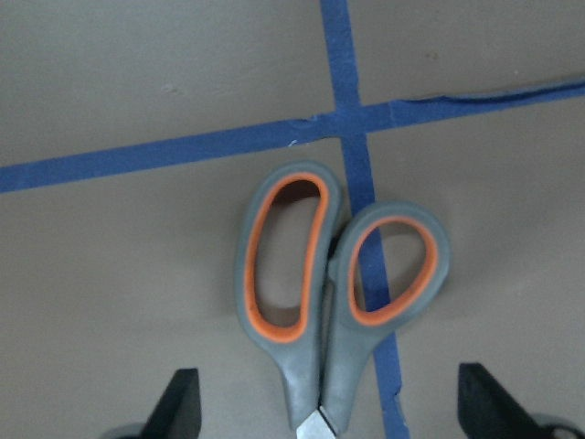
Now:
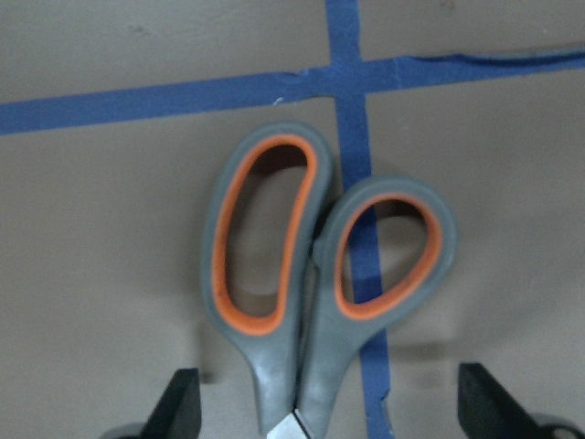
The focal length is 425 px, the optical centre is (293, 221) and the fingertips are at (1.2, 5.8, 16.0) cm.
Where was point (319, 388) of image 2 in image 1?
[340, 386]
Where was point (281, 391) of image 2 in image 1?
[308, 391]
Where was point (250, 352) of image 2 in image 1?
[279, 358]
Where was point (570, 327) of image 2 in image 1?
[556, 326]
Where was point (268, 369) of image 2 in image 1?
[295, 371]
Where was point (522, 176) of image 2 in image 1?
[504, 196]
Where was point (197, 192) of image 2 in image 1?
[228, 223]
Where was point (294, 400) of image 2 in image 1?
[319, 398]
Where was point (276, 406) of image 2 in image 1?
[304, 404]
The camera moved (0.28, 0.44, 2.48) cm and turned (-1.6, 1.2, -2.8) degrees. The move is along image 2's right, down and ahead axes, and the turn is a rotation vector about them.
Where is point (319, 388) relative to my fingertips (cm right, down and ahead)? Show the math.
Same point in image 1: (340, 386)
Lens distortion: small
With the camera's turn undone = (340, 386) rotated by (1.6, -1.2, 2.8) degrees = (323, 374)
Shift in y = 374 − 388 = -14 px
Pixels from centre = 374 − 221 = 153 px
Depth = (focal length × move down − pixels from centre × move ahead) ÷ shift = (425 × 0.44 − 153 × 2.48) ÷ (-14) = (187 − 379.44) ÷ (-14) = -192.44 ÷ (-14) = 13.7 cm
Right of the camera = (x − centre x) × depth ÷ focal length = (319 − 293) × 13.7 ÷ 425 = 0.8 cm
Down from the camera = (y − centre y) × depth ÷ focal length = (388 − 221) × 13.7 ÷ 425 = 5.4 cm
From the fingertips = (right, down, depth) − fingertips = (0.8, 5.4, 13.7) − (1.2, 5.8, 16.0) = (-0.4, -0.4, -2.3) cm
Between the fingers? yes
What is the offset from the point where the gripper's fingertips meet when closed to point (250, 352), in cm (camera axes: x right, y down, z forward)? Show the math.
Same point in image 1: (279, 358)
Lens distortion: small
With the camera's turn undone = (279, 358) rotated by (1.6, -1.2, 2.8) degrees = (264, 344)
Shift in x = 264 − 250 = 14 px
Pixels from centre = 264 − 293 = -29 px
Depth = (focal length × move right − pixels from centre × move ahead) ÷ shift = (425 × 0.28 − (-29) × 2.48) ÷ 14 = (119 − (-71.92)) ÷ 14 = 190.92 ÷ 14 = 13.6 cm
Right of the camera = (x − centre x) × depth ÷ focal length = (250 − 293) × 13.6 ÷ 425 = -1.4 cm
Down from the camera = (y − centre y) × depth ÷ focal length = (352 − 221) × 13.6 ÷ 425 = 4.2 cm
From the fingertips = (right, down, depth) − fingertips = (-1.4, 4.2, 13.6) − (1.2, 5.8, 16.0) = (-2.6, -1.6, -2.4) cm
Between the fingers? no
